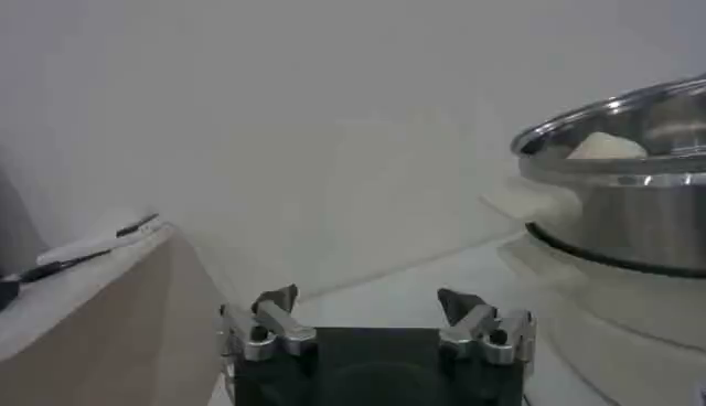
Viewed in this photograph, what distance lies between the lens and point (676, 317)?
0.748 feet

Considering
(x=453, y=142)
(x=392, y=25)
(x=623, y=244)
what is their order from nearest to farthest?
(x=623, y=244) < (x=392, y=25) < (x=453, y=142)

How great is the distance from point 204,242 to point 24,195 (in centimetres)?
29.0

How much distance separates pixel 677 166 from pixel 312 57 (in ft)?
1.580

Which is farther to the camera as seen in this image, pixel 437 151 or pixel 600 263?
pixel 437 151

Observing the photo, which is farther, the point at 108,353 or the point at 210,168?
the point at 108,353

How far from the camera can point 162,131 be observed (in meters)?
0.575

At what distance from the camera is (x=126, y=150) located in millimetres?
579

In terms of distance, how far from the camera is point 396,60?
0.571 meters

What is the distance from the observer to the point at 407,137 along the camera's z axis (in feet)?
1.976

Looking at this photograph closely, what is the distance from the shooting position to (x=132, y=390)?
0.674 m

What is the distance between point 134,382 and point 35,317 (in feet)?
1.352

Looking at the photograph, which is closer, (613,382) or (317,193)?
(613,382)

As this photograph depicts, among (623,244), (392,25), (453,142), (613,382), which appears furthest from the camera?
(453,142)

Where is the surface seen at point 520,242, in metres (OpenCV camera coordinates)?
(0.158, 0.036, 0.339)

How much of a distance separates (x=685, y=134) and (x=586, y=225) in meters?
0.241

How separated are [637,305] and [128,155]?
2.170 ft

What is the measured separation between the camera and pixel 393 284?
617 mm

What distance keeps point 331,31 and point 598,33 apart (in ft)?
1.419

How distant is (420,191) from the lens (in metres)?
0.626

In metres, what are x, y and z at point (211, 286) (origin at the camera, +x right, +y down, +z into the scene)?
(-0.248, 0.147, 0.644)

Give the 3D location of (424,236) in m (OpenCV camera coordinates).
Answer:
(0.130, 0.059, 0.647)

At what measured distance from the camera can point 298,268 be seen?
647 mm
